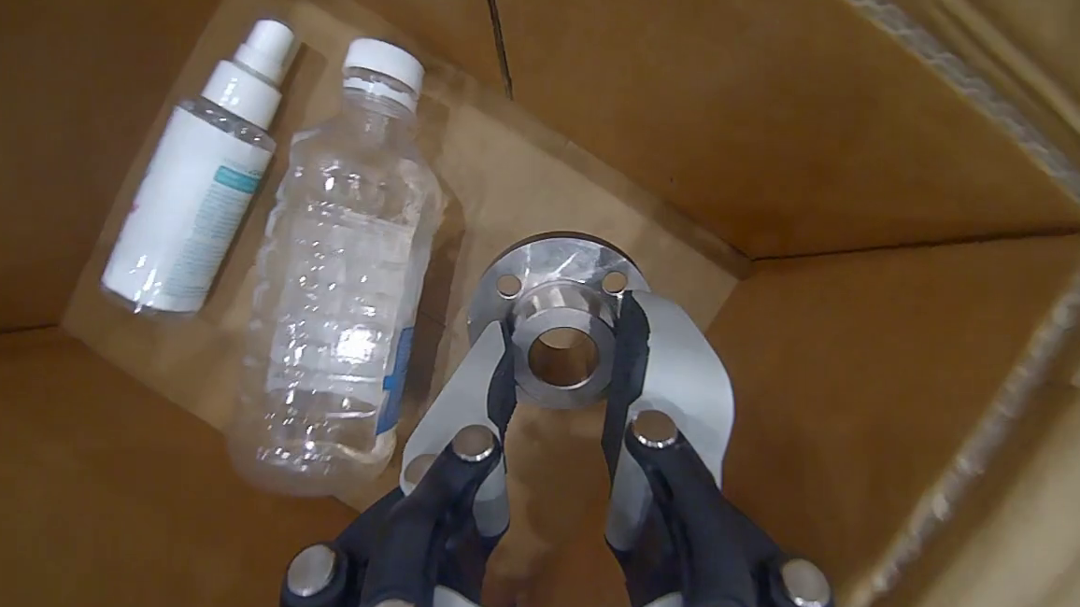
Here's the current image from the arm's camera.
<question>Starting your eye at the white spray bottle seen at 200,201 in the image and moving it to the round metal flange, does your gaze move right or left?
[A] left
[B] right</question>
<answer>B</answer>
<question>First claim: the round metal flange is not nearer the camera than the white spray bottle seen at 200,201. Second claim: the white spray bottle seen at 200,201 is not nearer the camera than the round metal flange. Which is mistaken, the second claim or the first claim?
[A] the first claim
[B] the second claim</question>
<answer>A</answer>
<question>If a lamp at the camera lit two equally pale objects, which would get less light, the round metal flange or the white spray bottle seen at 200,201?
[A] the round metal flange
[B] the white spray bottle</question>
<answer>B</answer>
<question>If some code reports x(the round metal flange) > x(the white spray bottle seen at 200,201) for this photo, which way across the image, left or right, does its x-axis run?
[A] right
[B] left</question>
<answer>A</answer>
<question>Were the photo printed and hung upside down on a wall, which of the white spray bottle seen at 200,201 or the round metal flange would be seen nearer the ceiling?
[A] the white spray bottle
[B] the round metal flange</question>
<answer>B</answer>
